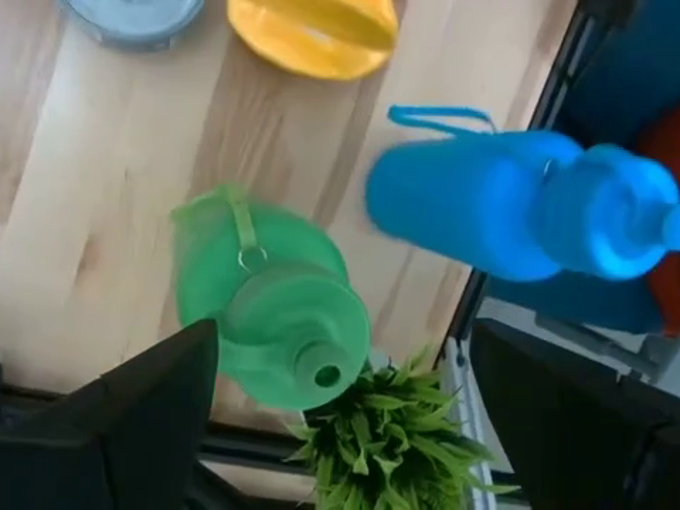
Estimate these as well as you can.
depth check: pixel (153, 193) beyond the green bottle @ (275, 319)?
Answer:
Yes.
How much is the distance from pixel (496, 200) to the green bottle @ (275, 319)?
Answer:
Approximately 5.2 inches.
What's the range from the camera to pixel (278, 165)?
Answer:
Approximately 12.4 inches.
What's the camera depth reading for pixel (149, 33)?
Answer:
Approximately 9.8 inches.
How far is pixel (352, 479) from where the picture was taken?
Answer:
Approximately 9.1 inches.
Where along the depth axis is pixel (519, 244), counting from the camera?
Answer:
Approximately 8.8 inches.
